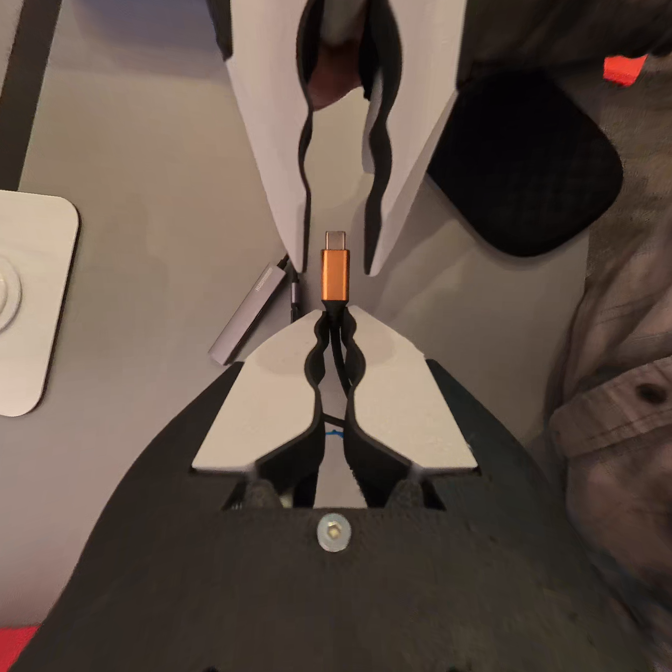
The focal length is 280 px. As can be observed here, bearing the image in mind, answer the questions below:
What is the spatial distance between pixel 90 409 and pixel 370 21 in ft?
1.179

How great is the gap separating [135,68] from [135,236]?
0.186 meters

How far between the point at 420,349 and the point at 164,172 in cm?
31.2

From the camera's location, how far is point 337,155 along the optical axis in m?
0.276

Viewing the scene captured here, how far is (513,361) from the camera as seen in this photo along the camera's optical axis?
248 millimetres

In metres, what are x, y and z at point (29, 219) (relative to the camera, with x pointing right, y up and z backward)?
(-0.318, 0.121, -0.293)

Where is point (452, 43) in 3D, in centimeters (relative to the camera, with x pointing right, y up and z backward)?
(3.6, 9.0, -8.7)

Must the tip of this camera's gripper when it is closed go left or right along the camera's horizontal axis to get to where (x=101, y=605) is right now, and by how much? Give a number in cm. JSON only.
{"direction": "left", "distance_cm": 3.4}

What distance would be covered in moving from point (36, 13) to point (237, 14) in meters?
0.474

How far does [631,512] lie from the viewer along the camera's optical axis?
179 millimetres

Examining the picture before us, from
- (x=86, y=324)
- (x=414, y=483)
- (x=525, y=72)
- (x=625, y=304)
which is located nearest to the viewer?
(x=414, y=483)

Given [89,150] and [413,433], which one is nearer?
[413,433]

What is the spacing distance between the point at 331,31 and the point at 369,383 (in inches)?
5.52

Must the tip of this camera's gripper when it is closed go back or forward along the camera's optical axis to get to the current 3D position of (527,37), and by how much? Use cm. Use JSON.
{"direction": "forward", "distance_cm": 6.1}

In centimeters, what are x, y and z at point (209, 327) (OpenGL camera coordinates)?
(-12.3, 0.9, -27.4)

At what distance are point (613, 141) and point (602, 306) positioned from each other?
1280mm

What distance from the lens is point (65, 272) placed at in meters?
0.286

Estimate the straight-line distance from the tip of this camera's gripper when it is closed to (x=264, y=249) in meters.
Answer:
0.167

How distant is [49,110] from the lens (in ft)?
1.002

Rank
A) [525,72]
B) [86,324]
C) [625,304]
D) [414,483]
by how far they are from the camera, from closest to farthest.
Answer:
[414,483] < [625,304] < [525,72] < [86,324]

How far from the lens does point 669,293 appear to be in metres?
0.166

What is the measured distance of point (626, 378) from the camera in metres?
0.168

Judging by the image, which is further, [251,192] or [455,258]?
[251,192]

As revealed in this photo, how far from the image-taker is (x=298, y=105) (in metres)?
0.086

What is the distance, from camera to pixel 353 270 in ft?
0.873

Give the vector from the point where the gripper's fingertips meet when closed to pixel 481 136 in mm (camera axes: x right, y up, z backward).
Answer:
(126, 163, -103)

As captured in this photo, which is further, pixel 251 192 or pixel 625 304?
pixel 251 192
